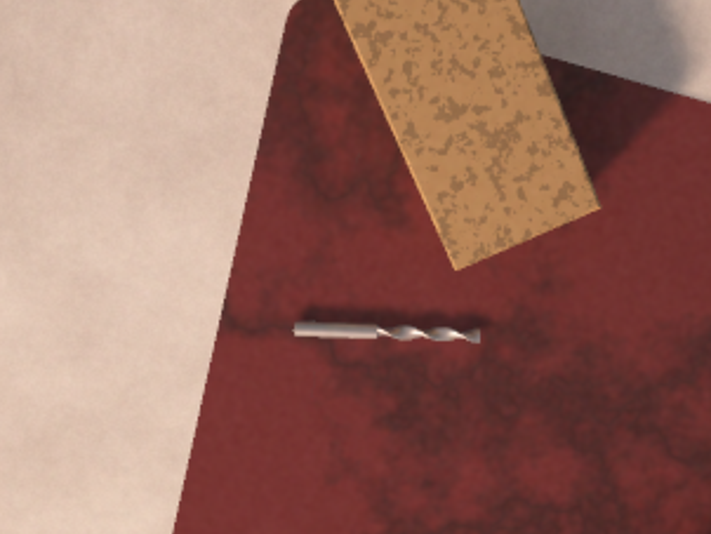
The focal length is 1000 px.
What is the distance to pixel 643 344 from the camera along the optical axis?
300 mm

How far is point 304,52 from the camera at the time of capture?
0.936 feet

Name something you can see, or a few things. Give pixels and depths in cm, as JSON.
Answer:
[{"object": "box", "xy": [460, 74], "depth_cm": 25.8}]

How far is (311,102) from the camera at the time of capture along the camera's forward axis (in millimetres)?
288

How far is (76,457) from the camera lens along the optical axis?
1.044 ft

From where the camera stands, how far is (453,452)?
31.2cm

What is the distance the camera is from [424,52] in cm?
25.8
